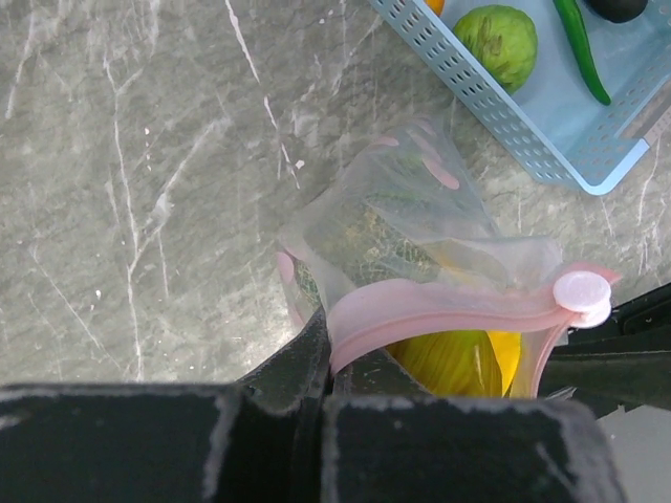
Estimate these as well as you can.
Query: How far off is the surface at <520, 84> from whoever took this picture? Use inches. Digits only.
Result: 14.3
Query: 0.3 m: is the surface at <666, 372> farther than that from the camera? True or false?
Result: false
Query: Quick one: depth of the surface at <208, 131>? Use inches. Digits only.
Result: 15.3
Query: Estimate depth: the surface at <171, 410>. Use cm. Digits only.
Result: 3.4
